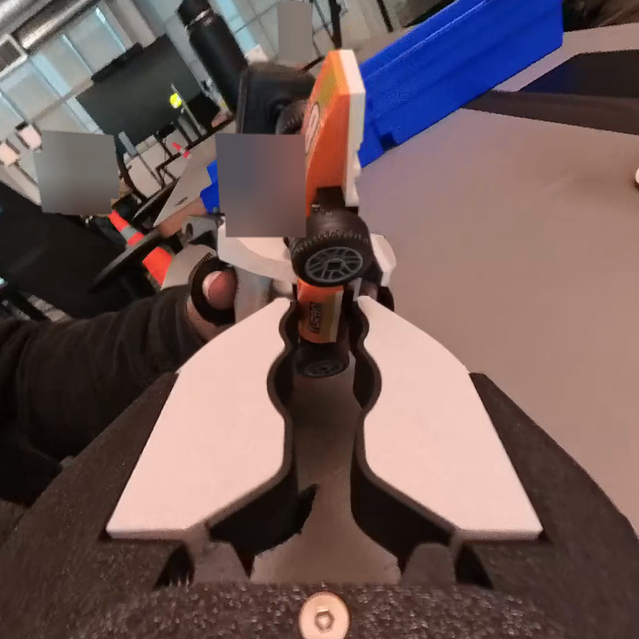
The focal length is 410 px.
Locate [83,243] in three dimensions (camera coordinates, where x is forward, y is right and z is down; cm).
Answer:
(122.5, -69.1, -22.0)

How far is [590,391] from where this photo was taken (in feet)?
0.668

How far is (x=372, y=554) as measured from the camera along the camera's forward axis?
0.650 ft

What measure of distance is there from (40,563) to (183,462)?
0.023 metres

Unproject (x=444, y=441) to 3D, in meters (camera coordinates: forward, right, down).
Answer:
(0.077, 0.023, 0.023)

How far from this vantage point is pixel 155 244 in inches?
35.47

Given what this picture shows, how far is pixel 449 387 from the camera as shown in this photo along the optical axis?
0.090 metres

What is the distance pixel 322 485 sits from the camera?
24.3 cm

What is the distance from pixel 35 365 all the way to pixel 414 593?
0.381 metres

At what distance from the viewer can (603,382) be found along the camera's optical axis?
0.203 metres

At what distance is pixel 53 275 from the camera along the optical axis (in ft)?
3.361

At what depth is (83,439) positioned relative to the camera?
0.350 metres

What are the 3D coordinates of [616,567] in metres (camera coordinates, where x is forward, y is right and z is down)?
(0.057, 0.042, 0.035)

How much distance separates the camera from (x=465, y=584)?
0.063 meters
